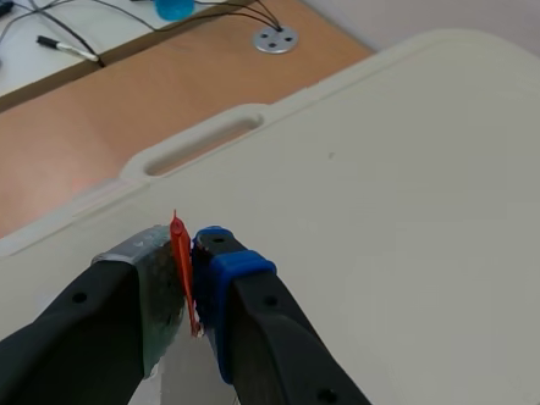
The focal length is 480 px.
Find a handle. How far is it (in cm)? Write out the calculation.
Location: (159, 160)
Endpoints: (121, 179), (267, 106)
Apparent span = sqrt((267 - 121)^2 + (179 - 106)^2) = 163 px
Physical span ≈ 12.8 cm
Distance from the camera = focal length * physical span / apparent span = 480 * 12.8 / 163 = 37.7 cm
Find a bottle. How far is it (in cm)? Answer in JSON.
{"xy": [175, 4], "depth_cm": 81.8}
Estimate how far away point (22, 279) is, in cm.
30.8
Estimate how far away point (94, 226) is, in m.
0.328
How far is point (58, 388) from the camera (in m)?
0.074
